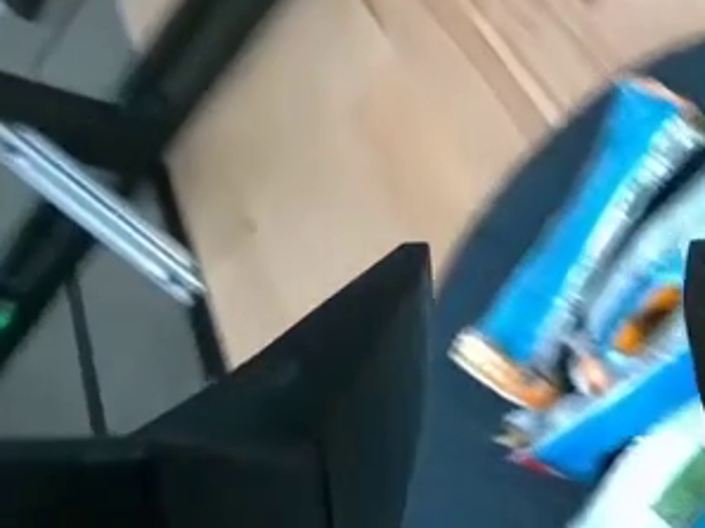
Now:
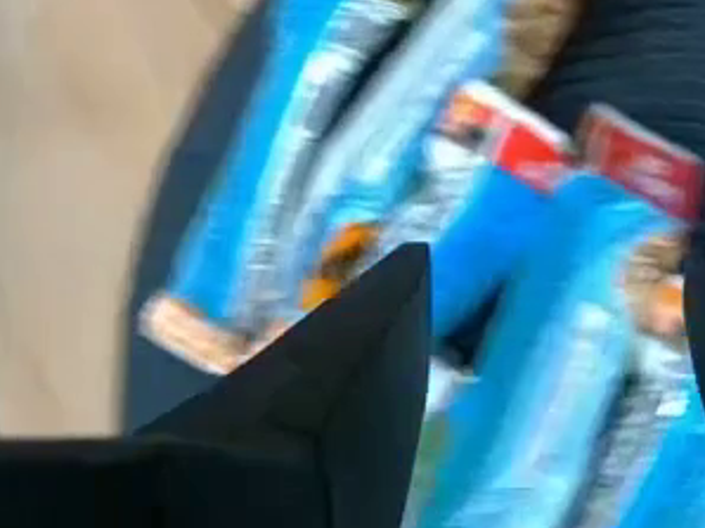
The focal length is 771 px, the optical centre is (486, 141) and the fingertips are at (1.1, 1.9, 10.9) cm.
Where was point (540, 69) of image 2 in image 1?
out of view
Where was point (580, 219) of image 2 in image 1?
out of view
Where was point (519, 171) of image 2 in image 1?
out of view
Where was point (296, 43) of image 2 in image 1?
[627, 149]
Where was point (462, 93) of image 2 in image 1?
out of view
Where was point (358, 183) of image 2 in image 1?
[680, 255]
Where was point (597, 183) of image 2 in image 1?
out of view
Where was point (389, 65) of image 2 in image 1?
[701, 174]
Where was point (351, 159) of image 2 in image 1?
[676, 237]
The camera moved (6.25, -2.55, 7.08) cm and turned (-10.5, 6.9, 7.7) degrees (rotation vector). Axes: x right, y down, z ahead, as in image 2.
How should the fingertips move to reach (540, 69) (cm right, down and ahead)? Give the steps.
Same point in image 1: out of view, so can't triangulate
Estimated depth ≈ 17.6 cm
Right of the camera = (x - centre x) * depth / focal length = (540 - 486) * 17.6 / 771 = 1.2 cm
Down from the camera = (y - centre y) * depth / focal length = (69 - 141) * 17.6 / 771 = -1.6 cm
Offset = (right, down, depth) - fingertips = (1.2, -1.6, 17.6) - (1.1, 1.9, 10.9) = (0.1, -3.5, 6.7) cm
Would the fingertips close on that exact spot? no
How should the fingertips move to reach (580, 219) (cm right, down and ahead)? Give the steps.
Same point in image 1: out of view, so can't triangulate
Estimated depth ≈ 15.9 cm
Right of the camera = (x - centre x) * depth / focal length = (580 - 486) * 15.9 / 771 = 1.9 cm
Down from the camera = (y - centre y) * depth / focal length = (219 - 141) * 15.9 / 771 = 1.6 cm
Offset = (right, down, depth) - fingertips = (1.9, 1.6, 15.9) - (1.1, 1.9, 10.9) = (0.8, -0.3, 5.0) cm
Would the fingertips close on that exact spot? no
